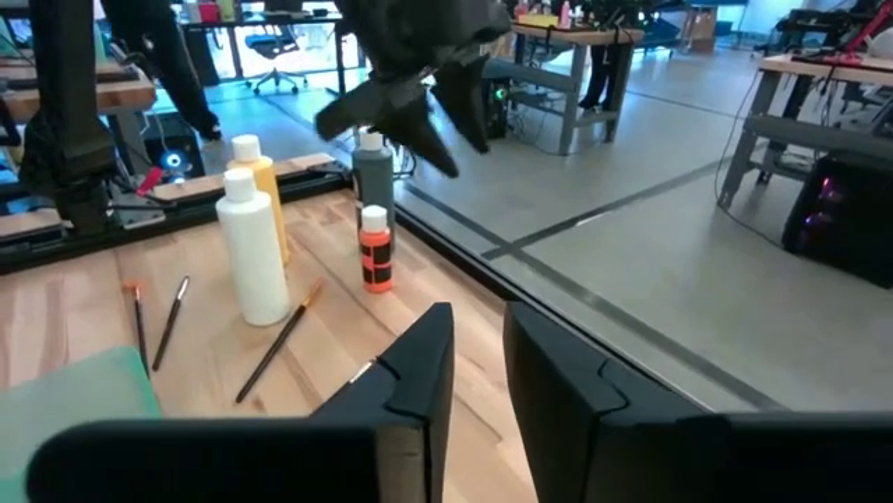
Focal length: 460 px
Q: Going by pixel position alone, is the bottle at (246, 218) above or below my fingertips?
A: above
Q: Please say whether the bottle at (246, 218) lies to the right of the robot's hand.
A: no
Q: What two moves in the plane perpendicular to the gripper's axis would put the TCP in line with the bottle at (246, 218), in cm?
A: left 19.2 cm and down 6.5 cm
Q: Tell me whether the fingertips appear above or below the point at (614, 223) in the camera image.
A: below
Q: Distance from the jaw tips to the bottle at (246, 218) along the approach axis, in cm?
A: around 30.1 cm
